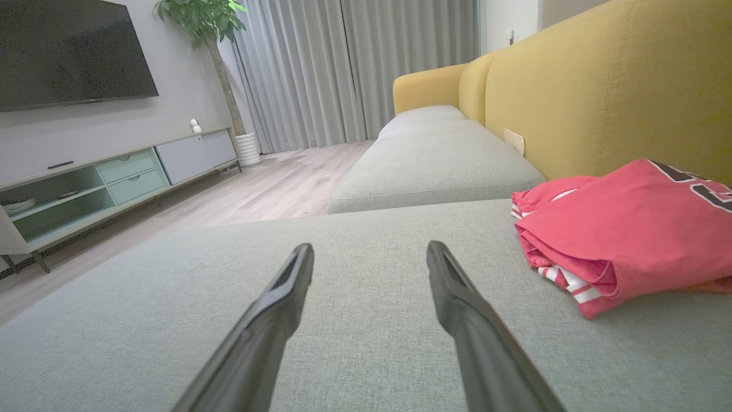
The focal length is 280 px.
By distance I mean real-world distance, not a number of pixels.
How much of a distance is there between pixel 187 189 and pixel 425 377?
10.639ft

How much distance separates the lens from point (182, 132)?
2.782 meters

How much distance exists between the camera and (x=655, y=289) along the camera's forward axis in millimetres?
191

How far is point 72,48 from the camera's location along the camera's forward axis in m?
1.751

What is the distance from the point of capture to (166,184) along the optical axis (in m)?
2.223

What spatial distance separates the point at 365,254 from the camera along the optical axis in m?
0.348

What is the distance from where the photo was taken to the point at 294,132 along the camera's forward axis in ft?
13.136

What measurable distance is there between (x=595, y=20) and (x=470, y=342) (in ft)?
2.419

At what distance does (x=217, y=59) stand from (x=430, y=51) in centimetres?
244.6

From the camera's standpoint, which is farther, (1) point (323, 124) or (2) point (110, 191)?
(1) point (323, 124)

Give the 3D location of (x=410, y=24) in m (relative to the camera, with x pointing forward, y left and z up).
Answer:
(3.200, -0.508, 2.354)

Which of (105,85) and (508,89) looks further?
(105,85)

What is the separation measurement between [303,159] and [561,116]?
2.933 metres

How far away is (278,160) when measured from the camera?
139.24 inches

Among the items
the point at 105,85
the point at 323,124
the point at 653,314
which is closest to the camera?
the point at 653,314

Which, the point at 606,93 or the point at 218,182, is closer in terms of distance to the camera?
the point at 606,93

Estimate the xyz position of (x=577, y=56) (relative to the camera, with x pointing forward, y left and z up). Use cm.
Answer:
(53.6, -41.8, 33.9)

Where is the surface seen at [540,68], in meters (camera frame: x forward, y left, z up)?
(0.717, -0.455, 0.418)

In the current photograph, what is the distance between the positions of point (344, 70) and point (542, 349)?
3941 mm

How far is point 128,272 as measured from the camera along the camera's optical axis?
1.436 feet

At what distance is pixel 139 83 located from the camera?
88.19 inches

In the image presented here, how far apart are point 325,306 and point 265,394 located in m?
0.217

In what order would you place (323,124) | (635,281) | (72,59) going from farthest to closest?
(323,124), (72,59), (635,281)
